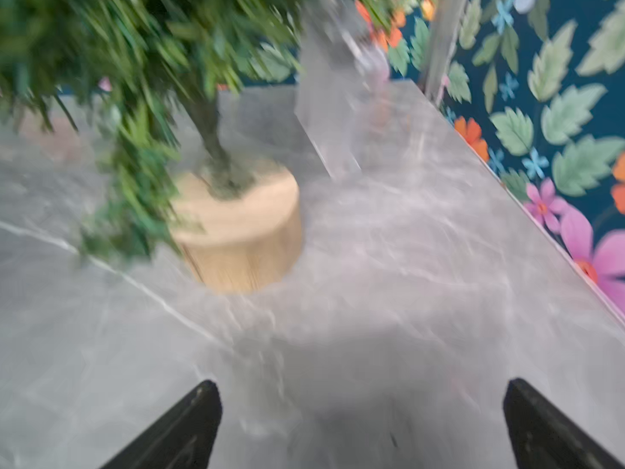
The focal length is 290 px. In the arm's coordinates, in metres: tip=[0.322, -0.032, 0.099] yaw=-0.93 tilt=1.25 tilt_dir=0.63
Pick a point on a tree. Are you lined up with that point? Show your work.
Tree: at (25, 40)
Spot straight below the gripper: (348, 454)
Error right in the image ~ -0.112 m
Error up in the image ~ 0.075 m
Image right, in the arm's axes = (cos(yaw), sin(yaw)) = (cos(-0.93), sin(-0.93)) = (0.598, -0.802)
Image up, in the arm's axes = (-sin(yaw), cos(yaw)) = (0.802, 0.598)
Move = error right * image right + error up * image up = -0.112 * (0.598, -0.802) + 0.075 * (0.802, 0.598) = (-0.007, 0.135) m
Goal = tip + move = (0.322, -0.032) + (-0.007, 0.135) = (0.315, 0.103) m
Distance to move = sqrt((-0.007)**2 + 0.135**2) = 0.135 m
Lined up (within 0.02 m)? 0.135 >= 0.02, so no
